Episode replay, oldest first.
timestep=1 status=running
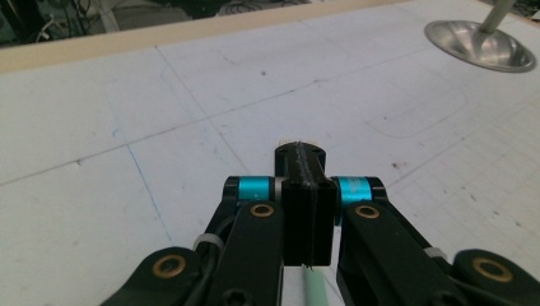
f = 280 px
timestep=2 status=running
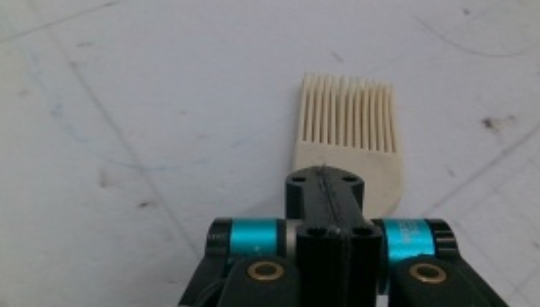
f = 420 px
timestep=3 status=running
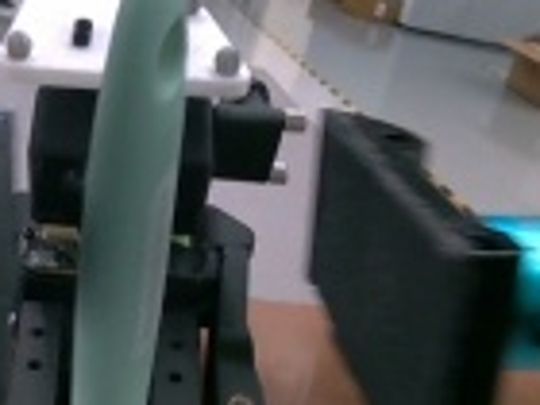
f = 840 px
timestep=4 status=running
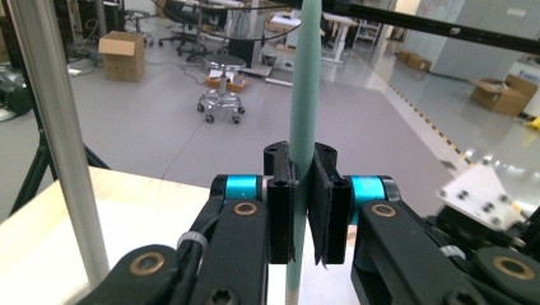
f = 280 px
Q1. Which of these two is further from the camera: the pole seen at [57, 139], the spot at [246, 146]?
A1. spot at [246, 146]

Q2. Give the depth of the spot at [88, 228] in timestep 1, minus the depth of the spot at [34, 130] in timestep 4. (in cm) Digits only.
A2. -151.9

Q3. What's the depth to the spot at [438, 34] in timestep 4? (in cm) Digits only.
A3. 81.9

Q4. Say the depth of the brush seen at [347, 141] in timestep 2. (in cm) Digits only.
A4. 12.1

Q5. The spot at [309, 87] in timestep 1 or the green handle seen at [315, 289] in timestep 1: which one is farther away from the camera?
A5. spot at [309, 87] in timestep 1

